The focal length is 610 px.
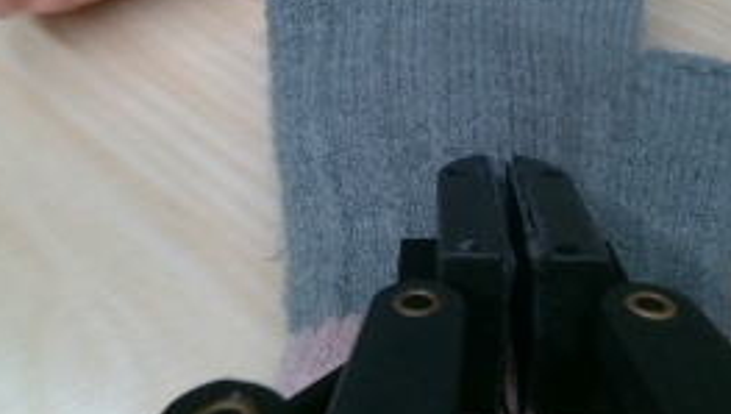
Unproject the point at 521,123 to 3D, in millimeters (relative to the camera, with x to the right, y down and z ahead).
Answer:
(33, -17, 123)

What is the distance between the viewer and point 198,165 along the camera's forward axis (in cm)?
16.8

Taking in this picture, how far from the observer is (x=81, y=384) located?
5.96 inches

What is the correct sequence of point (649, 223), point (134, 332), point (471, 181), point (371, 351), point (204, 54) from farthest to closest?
1. point (204, 54)
2. point (134, 332)
3. point (649, 223)
4. point (471, 181)
5. point (371, 351)

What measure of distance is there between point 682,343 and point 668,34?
124 millimetres

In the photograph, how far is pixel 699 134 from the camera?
118mm

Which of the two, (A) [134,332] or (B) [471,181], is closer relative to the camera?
(B) [471,181]

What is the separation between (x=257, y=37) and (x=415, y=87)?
0.074 m

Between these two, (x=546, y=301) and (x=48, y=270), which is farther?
(x=48, y=270)

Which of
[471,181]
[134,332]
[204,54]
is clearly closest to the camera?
[471,181]

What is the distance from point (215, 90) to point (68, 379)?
0.268 ft

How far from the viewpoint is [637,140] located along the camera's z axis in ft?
0.397

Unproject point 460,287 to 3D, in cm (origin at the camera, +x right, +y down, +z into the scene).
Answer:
(1.2, 1.0, 7.4)

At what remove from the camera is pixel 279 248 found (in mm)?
154

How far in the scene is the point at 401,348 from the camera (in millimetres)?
63

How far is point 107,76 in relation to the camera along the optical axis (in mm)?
187

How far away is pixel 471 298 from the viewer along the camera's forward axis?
7.4 centimetres

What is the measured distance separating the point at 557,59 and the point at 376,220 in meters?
0.053

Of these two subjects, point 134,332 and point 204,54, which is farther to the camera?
point 204,54

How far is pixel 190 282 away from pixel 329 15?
0.240ft

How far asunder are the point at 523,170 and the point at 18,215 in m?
0.140

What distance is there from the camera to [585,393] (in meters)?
0.074

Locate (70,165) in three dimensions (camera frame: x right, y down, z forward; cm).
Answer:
(-8.0, -1.2, 17.7)
